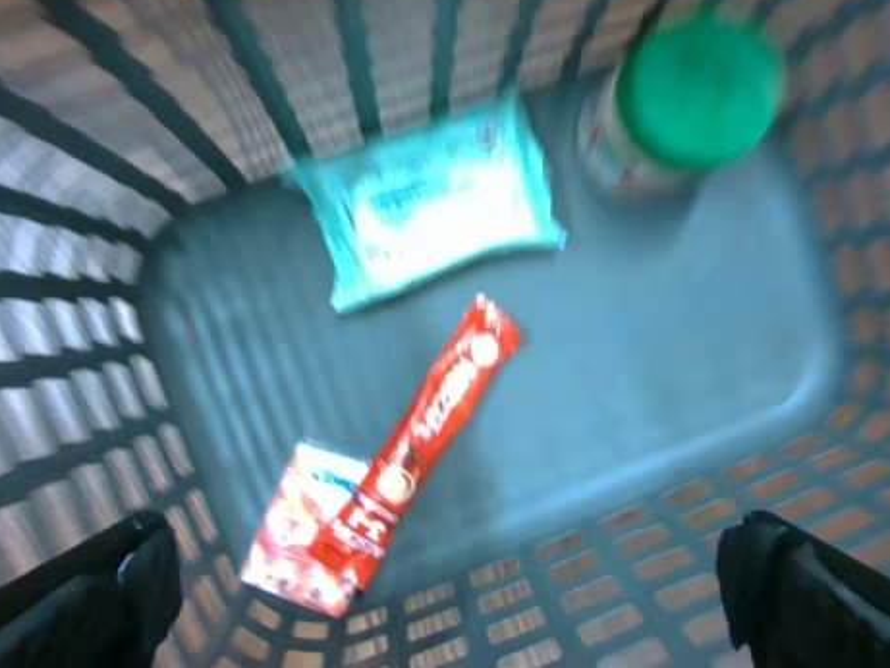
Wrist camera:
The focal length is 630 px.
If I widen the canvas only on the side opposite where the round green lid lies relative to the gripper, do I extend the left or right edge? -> left
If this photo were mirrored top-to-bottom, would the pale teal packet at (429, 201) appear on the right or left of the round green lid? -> left
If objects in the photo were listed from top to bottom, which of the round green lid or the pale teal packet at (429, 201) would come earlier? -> the round green lid
